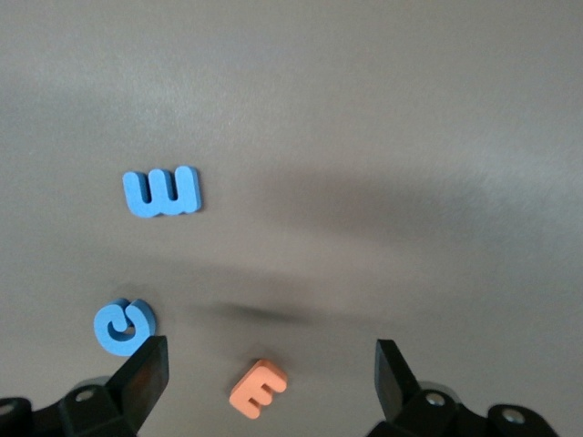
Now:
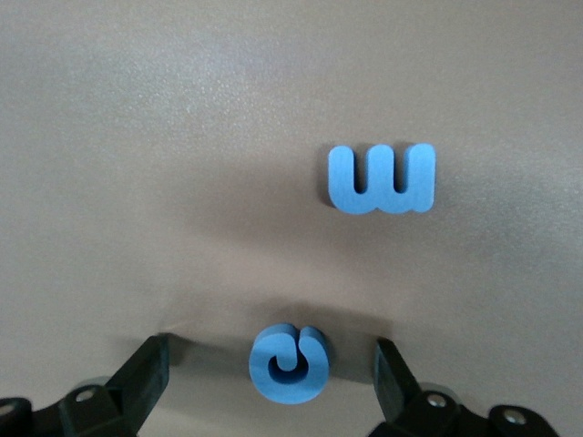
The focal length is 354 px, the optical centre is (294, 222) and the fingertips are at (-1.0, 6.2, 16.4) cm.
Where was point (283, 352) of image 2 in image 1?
[116, 318]
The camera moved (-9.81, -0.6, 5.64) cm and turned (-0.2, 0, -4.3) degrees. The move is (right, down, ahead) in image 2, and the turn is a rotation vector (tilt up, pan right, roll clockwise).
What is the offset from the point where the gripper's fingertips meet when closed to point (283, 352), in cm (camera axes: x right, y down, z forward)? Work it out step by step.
In image 1: (116, 318)
Lens distortion: small
With the camera's turn undone = (116, 318) rotated by (0.2, 0, 4.3) degrees = (110, 303)
Parallax in x = 110 - 283 = -173 px
Pixels from centre = 110 - 294 = -184 px
Depth = (focal length * move right - pixels from centre * move ahead) / parallax = (354 * (-9.81) - (-184) * 5.64) / (-173) = (-3472.74 - (-1037.76)) / (-173) = -2434.98 / (-173) = 14.1 cm
Right of the camera = (x - centre x) * depth / focal length = (283 - 294) * 14.1 / 354 = -0.4 cm
Down from the camera = (y - centre y) * depth / focal length = (352 - 222) * 14.1 / 354 = 5.2 cm
From the fingertips = (right, down, depth) - fingertips = (-0.4, 5.2, 14.1) - (-1.0, 6.2, 16.4) = (0.6, -1.0, -2.3) cm
Between the fingers? maybe
